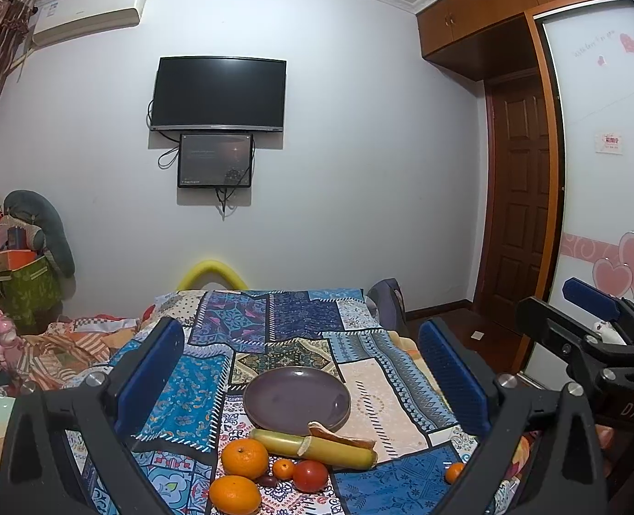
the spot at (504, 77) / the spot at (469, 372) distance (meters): 2.5
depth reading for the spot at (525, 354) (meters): 1.1
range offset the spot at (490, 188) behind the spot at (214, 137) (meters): 0.7
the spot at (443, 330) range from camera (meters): 0.1
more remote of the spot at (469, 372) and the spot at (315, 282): spot at (315, 282)
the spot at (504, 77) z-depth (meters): 1.5
